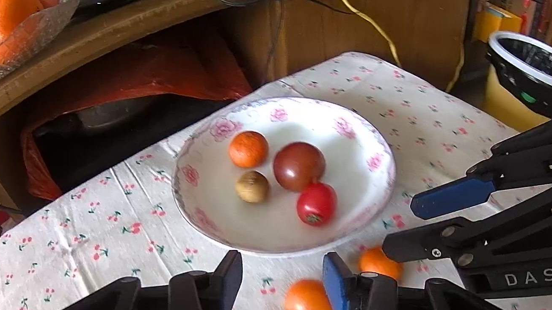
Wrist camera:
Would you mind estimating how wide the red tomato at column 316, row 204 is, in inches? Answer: That'd be about 1.1 in.
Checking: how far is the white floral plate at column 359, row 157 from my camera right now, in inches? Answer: Estimated at 10.8 in.
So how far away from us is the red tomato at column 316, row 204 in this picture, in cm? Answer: 22.2 cm or so.
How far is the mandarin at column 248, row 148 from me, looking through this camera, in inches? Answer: Around 10.5 in.
